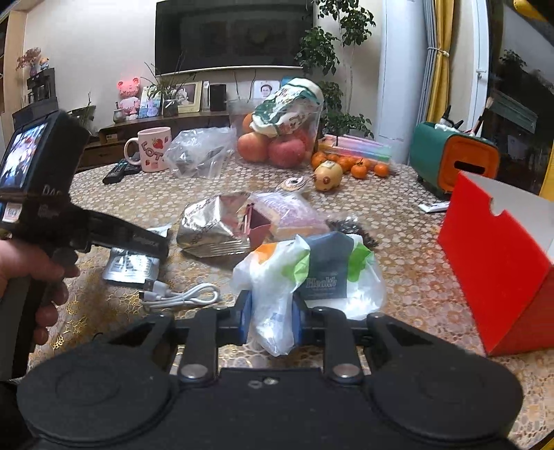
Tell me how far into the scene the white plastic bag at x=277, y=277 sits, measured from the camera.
13.4 centimeters.
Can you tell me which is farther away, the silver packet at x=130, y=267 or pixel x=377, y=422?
The silver packet at x=130, y=267.
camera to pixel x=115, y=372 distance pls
4.8 centimeters.
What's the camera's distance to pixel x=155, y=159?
52.4 centimeters.
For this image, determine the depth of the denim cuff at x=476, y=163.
Not in view.
